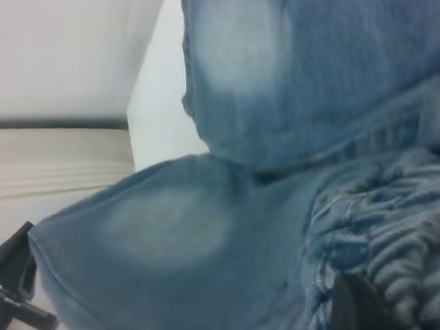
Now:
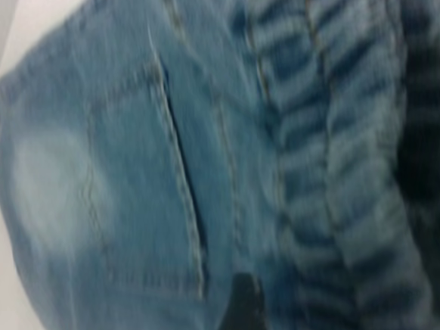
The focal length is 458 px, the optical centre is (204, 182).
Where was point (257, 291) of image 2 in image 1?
on the gripper
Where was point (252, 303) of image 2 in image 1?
on the gripper
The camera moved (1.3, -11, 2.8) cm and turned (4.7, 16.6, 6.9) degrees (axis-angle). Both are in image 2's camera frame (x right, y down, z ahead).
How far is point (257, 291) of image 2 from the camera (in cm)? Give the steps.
In image 1: it moves with the camera, so can't triangulate
Depth by eye ≈ 11.1 cm
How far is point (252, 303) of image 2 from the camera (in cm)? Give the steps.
In image 1: it moves with the camera, so can't triangulate
Depth by eye ≈ 10.5 cm
